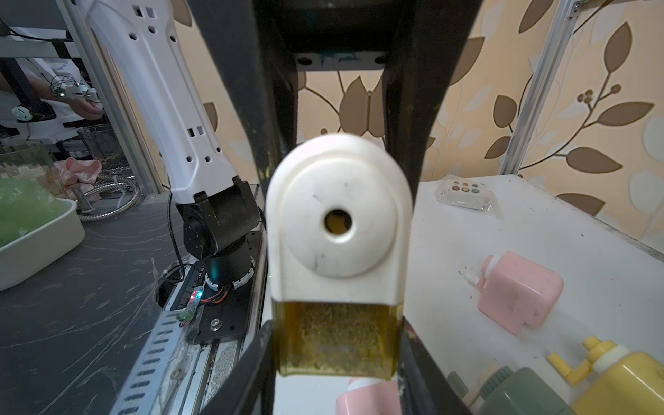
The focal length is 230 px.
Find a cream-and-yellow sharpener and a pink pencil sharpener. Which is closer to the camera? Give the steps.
Cream-and-yellow sharpener: at (340, 201), depth ≈ 7.2 cm
Pink pencil sharpener: at (522, 288), depth ≈ 27.3 cm
Comparison: 7.2 < 27.3
Answer: cream-and-yellow sharpener
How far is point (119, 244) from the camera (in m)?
0.439
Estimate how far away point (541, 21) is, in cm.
57.6
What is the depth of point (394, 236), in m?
0.075
